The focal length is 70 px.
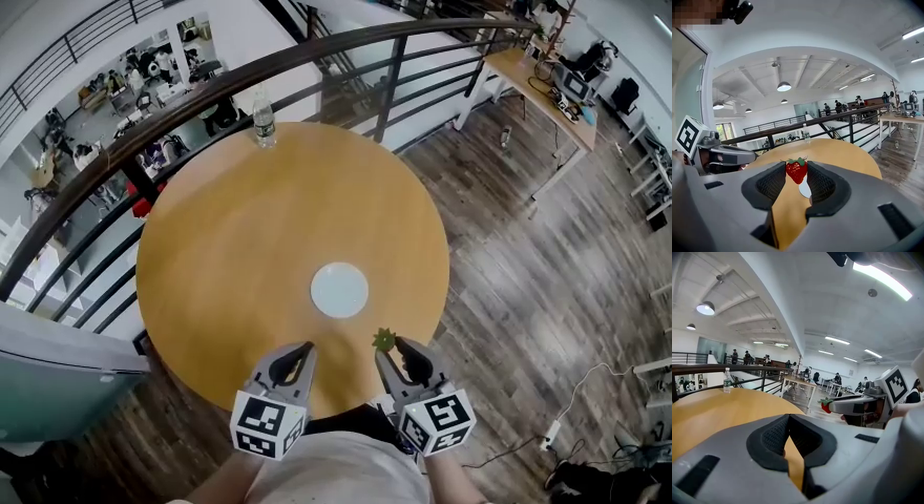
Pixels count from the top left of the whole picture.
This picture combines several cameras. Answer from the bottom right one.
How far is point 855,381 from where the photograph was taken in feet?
19.77

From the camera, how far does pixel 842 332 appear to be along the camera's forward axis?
133.43 inches

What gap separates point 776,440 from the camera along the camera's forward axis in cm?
6.5

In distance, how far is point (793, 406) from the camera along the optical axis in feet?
2.19

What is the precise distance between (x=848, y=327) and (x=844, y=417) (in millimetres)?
4375

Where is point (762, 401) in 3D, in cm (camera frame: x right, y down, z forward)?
(-30.6, 21.0, 58.2)

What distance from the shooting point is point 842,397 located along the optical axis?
8.15 inches

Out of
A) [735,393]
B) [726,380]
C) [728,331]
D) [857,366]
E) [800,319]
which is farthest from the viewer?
[857,366]

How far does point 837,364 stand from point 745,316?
7.59m

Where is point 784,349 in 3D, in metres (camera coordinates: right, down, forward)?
(-1.034, -2.241, 5.557)

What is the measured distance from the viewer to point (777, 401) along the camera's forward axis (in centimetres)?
67.7

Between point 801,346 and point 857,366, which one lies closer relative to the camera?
point 801,346

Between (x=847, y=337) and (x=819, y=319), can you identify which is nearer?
(x=819, y=319)

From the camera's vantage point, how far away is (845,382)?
19.943 ft

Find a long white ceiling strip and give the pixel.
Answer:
[881, 282]

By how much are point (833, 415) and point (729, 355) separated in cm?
752.0

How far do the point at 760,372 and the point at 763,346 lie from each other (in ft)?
8.68

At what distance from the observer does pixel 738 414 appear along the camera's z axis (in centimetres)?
34.4
